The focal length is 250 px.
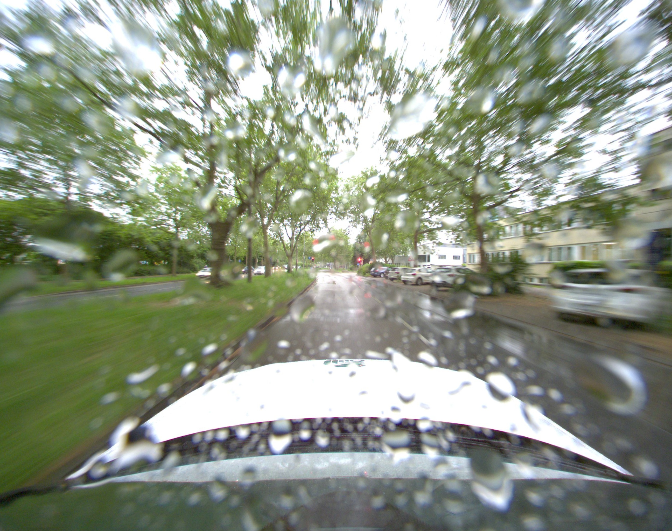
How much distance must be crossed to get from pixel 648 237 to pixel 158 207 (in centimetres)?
3206

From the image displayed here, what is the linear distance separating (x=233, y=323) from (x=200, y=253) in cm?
5486

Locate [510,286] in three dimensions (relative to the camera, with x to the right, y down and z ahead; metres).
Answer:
(8.88, 1.14, 13.12)

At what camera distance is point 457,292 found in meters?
12.5

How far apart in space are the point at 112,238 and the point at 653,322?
1431 inches

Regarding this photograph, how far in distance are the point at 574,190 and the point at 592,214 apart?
56.9 inches

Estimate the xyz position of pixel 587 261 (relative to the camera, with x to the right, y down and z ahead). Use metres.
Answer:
(16.30, -0.17, 16.63)

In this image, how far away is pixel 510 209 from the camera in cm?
1669

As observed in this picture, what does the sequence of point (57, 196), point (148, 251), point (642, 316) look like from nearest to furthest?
point (642, 316)
point (57, 196)
point (148, 251)

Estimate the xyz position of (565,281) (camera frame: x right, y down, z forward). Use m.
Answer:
(6.09, 0.48, 6.80)

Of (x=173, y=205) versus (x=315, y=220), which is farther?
(x=315, y=220)

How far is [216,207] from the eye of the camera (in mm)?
11757

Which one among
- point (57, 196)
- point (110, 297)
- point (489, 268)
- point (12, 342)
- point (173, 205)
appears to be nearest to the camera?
point (12, 342)

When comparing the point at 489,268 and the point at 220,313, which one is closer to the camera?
the point at 220,313

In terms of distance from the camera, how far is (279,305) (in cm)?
853

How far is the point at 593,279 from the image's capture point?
627cm

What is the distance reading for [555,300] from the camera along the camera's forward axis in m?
6.83

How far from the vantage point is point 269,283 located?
46.5 feet

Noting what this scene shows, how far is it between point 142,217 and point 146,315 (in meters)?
25.5

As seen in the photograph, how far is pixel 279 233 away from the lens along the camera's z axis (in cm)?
3906

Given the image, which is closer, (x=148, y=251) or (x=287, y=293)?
(x=287, y=293)

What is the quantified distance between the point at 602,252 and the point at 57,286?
37367mm

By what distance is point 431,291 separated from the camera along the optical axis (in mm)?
14842
